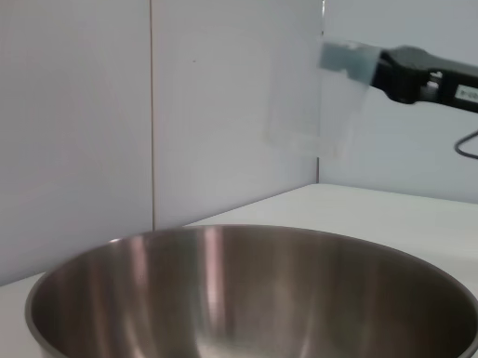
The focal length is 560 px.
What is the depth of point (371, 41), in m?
0.871
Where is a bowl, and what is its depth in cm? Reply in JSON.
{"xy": [272, 292], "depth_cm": 36.7}
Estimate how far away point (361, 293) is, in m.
0.335
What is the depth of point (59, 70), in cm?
55.7
